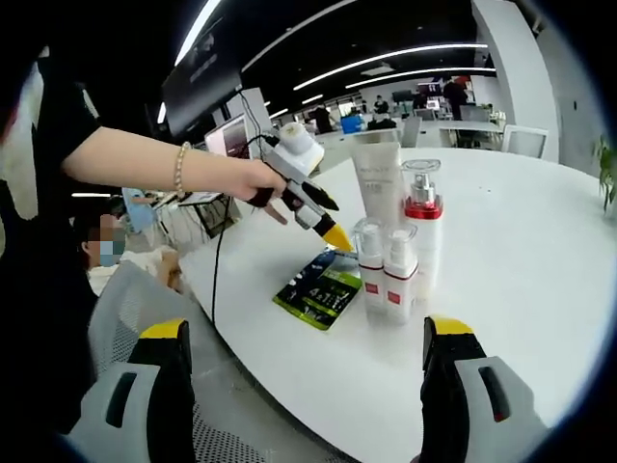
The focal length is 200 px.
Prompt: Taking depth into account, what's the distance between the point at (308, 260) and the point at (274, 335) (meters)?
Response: About 0.16 metres.

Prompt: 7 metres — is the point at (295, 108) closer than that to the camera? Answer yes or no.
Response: Yes.

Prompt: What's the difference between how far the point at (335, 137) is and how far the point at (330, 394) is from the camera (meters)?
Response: About 2.55 metres.

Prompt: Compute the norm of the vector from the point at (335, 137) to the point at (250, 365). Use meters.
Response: About 2.98 metres.

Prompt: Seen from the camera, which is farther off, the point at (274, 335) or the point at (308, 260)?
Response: The point at (308, 260).

